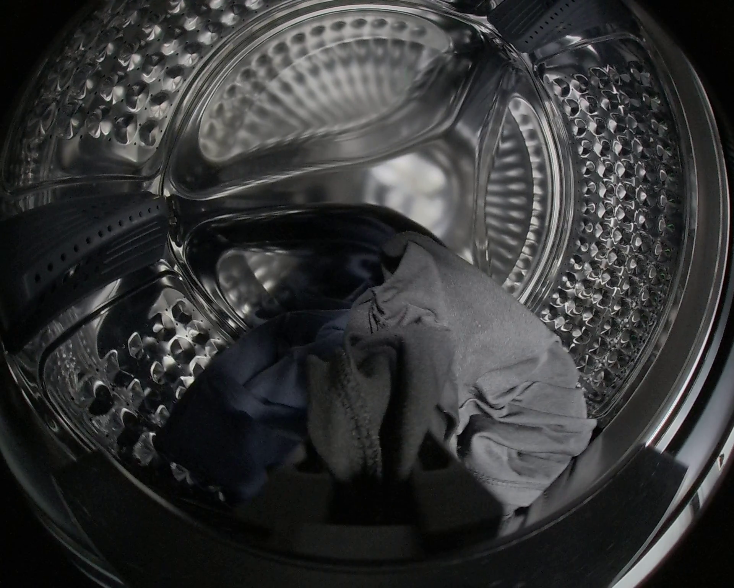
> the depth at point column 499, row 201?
169mm
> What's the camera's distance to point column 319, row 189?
155mm
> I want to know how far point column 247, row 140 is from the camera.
138mm
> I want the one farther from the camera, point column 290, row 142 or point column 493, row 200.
Point column 493, row 200
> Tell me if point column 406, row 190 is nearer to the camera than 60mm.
No
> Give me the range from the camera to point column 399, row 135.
134mm
